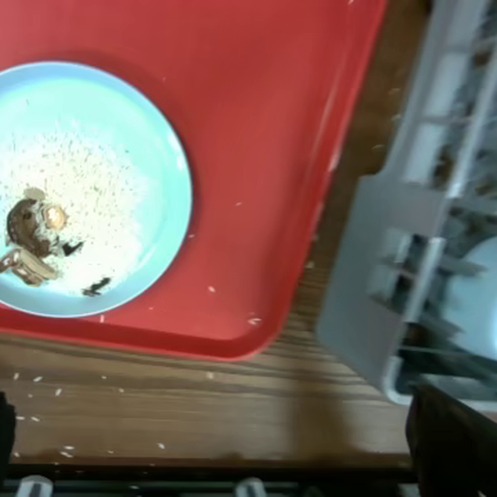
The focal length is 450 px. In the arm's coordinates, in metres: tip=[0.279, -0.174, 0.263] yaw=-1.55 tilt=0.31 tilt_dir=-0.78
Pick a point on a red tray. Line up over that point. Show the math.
Red tray: pixel (247, 66)
Where the gripper would land: (132, 210)
Gap right in the image ≈ 0.091 m
Gap up in the image ≈ 0.111 m
Image right, in the arm's axes = (cos(yaw), sin(yaw)) = (cos(-1.55), sin(-1.55)) = (0.021, -1.000)
Image up, in the arm's axes = (-sin(yaw), cos(yaw)) = (1.000, 0.021)
Move = gap right * image right + gap up * image up = 0.091 * (0.021, -1.000) + 0.111 * (1.000, 0.021) = (0.113, -0.089) m
Goal = tip + move = (0.279, -0.174) + (0.113, -0.089) = (0.392, -0.263) m
Length of the move = sqrt(0.113^2 + (-0.089)^2) = 0.144 m
Lined up to begin with (within 0.02 m)? 0.144 >= 0.02, so no
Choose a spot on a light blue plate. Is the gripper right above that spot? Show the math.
Light blue plate: pixel (66, 90)
Where the gripper would land: (132, 210)
Gap right in the image ≈ -0.044 m
Gap up in the image ≈ 0.089 m
Image right, in the arm's axes = (cos(yaw), sin(yaw)) = (cos(-1.55), sin(-1.55)) = (0.021, -1.000)
Image up, in the arm's axes = (-sin(yaw), cos(yaw)) = (1.000, 0.021)
Move = gap right * image right + gap up * image up = -0.044 * (0.021, -1.000) + 0.089 * (1.000, 0.021) = (0.088, 0.046) m
Goal = tip + move = (0.279, -0.174) + (0.088, 0.046) = (0.367, -0.128) m
Length of the move = sqrt(0.088^2 + 0.046^2) = 0.099 m
Lined up (within 0.02 m)? 0.099 >= 0.02, so no
